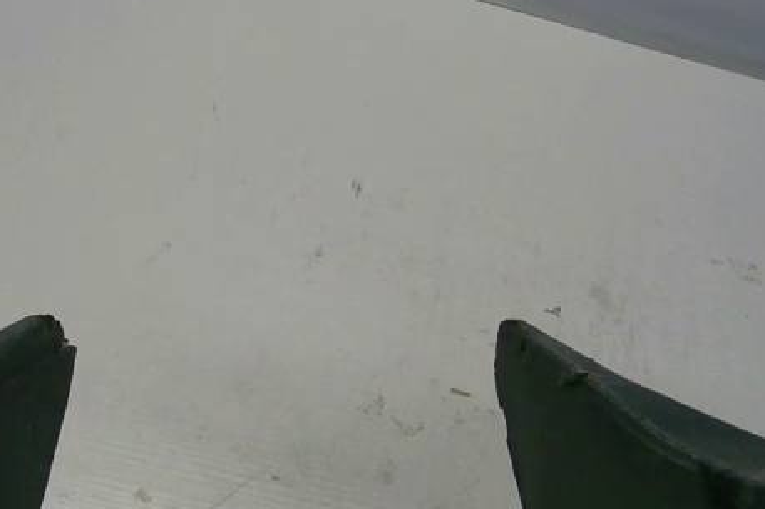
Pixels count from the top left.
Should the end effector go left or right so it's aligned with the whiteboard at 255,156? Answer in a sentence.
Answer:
From the hand's current position, the whiteboard at 255,156 is to the left.
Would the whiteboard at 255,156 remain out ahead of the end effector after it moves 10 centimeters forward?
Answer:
yes
